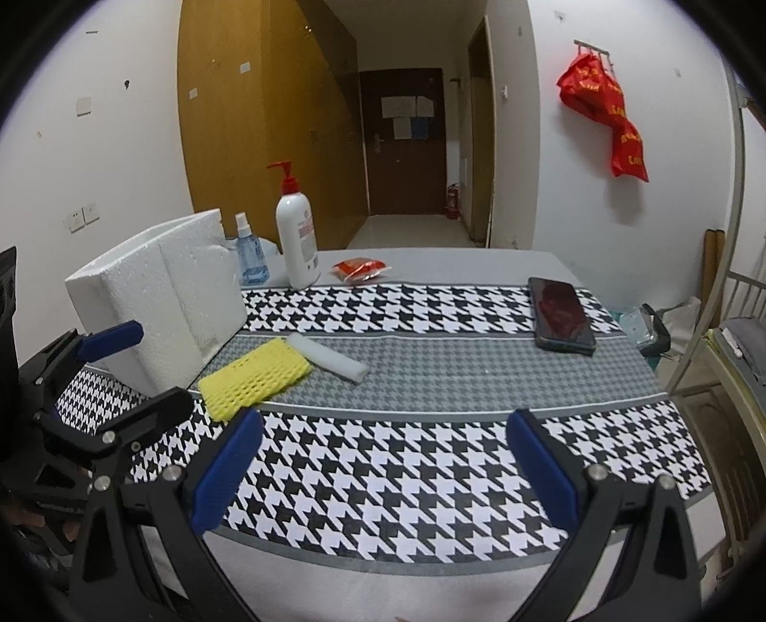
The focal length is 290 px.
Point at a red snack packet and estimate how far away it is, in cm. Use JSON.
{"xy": [354, 271], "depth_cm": 43.8}
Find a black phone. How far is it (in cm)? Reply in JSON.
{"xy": [562, 325], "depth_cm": 30.8}
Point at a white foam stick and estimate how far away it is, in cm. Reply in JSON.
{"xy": [323, 357], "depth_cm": 29.4}
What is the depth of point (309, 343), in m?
0.314
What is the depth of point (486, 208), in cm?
255.8
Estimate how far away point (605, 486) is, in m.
0.055
